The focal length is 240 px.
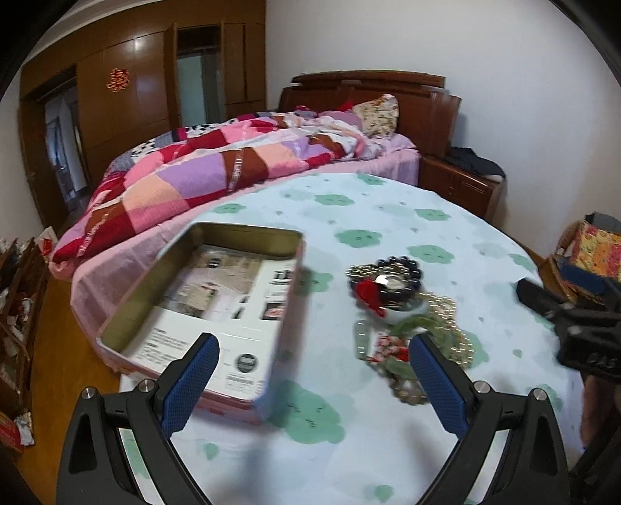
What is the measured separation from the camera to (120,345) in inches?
6.28

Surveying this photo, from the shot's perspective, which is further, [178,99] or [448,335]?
[178,99]

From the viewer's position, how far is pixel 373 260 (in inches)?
11.87

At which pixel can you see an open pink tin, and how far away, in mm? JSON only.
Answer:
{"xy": [202, 311], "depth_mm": 225}

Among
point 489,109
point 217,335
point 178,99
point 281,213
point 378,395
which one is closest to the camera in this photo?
point 378,395

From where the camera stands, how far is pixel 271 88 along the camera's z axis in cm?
268.9

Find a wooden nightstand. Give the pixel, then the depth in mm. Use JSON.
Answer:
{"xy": [462, 183], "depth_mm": 1164}

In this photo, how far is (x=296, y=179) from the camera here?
19.57 inches

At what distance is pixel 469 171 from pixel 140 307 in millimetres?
1616

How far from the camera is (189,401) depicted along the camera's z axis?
73 mm

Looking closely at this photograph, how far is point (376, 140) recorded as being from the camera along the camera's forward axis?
1.323m

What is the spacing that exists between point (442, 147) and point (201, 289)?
5.385 feet

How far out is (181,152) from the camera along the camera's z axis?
86.3cm

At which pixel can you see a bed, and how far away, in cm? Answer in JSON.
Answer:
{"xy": [217, 167], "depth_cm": 77.8}

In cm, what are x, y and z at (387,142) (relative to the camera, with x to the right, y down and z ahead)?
(47.8, -80.0, 133.0)

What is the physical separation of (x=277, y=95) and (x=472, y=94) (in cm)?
258.5

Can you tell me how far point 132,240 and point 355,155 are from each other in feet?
3.594

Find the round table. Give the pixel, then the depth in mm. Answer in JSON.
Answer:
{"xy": [388, 218], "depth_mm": 381}

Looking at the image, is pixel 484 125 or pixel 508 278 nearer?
pixel 508 278

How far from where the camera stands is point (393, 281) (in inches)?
9.67

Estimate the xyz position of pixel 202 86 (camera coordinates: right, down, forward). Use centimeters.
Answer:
(-176.1, -289.9, 268.1)
